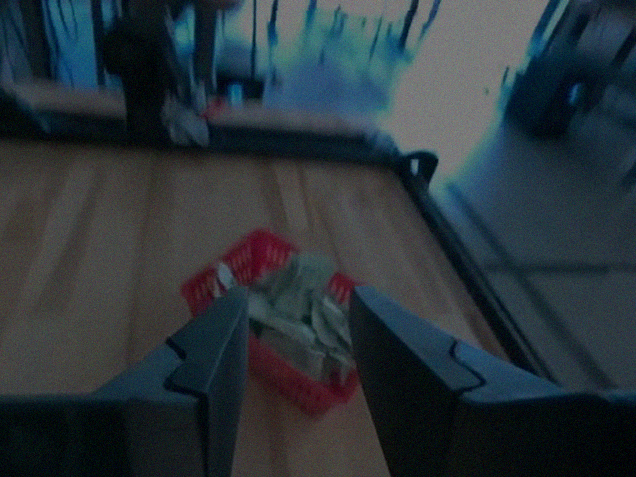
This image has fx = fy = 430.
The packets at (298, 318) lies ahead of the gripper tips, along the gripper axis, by 199 millimeters.
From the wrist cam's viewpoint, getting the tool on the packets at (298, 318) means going down.
